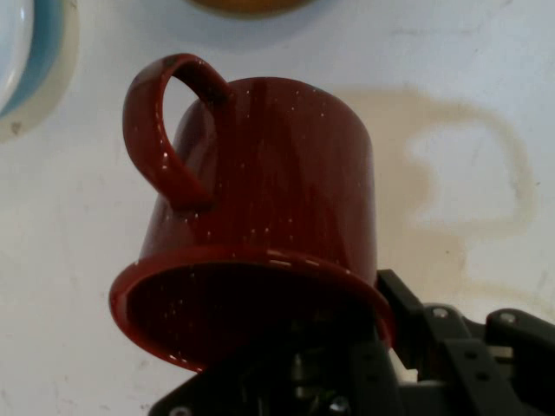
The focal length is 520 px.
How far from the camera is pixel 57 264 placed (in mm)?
353

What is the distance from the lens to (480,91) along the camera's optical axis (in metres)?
0.28

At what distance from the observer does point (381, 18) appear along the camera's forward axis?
0.28 meters

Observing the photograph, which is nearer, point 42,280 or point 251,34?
point 251,34

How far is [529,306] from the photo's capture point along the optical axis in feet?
0.98

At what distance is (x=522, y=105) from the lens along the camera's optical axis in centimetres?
27.9

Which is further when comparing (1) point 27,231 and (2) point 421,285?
(1) point 27,231

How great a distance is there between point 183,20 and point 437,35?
142 mm

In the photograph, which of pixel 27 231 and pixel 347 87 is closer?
pixel 347 87

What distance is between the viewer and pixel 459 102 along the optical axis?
28.4cm

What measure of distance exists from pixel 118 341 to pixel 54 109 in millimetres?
157

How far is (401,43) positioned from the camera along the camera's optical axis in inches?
11.18

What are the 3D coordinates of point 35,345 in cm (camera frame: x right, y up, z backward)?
(-17.0, -9.7, -37.1)

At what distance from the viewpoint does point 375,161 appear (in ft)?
0.98

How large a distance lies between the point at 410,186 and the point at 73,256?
0.727ft

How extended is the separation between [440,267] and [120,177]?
0.662 feet

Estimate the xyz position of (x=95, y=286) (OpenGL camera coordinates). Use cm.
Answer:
(-12.1, -5.3, -35.2)

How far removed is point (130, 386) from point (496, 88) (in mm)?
298

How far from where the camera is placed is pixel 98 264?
13.69 inches

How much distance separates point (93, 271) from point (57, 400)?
0.11 m

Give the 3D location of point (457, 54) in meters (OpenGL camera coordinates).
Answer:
(0.095, 0.081, -0.280)
